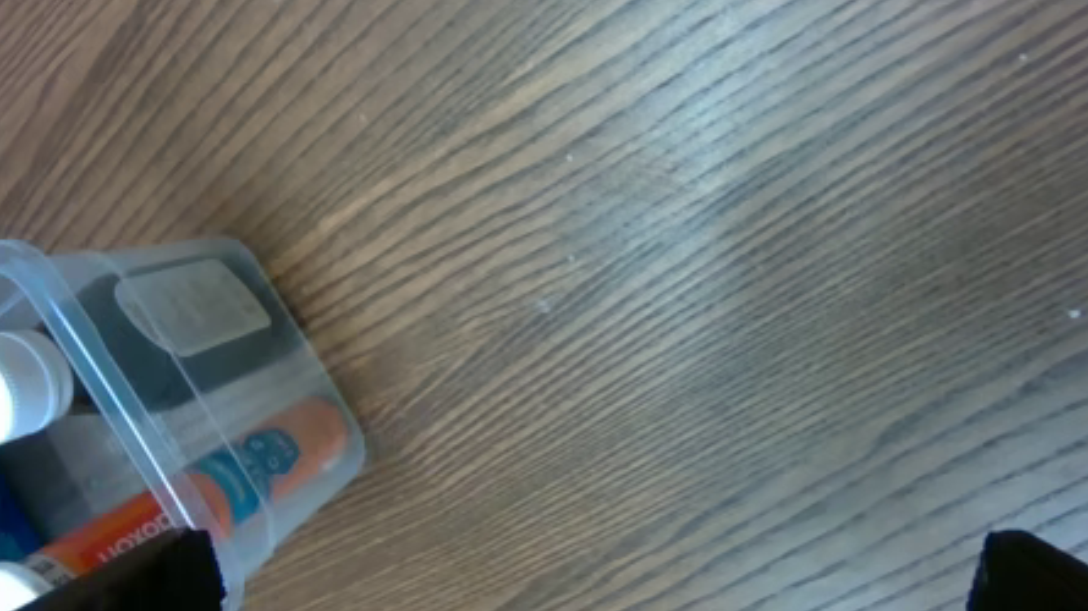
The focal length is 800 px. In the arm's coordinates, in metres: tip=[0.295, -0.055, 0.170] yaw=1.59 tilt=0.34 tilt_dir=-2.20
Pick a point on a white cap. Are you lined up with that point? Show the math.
White cap: pixel (1, 382)
Spot straight below the gripper: (735, 275)
Error right in the picture ≈ -0.184 m
Error up in the picture ≈ -0.018 m
Picture right, in the arm's axes = (cos(yaw), sin(yaw)) = (cos(1.59), sin(1.59)) = (-0.019, 1.000)
Picture up, in the arm's axes = (-sin(yaw), cos(yaw)) = (-1.000, -0.019)
Move = error right · picture right + error up · picture up = -0.184 · (-0.019, 1.000) + (-0.018) · (-1.000, -0.019) = (0.021, -0.184) m
Target = tip + move = (0.295, -0.055) + (0.021, -0.184) = (0.316, -0.239) m
Distance to move = √(0.021² + (-0.184)²) = 0.185 m
Lined up (within 0.02 m)? 0.185 ≥ 0.02, so no
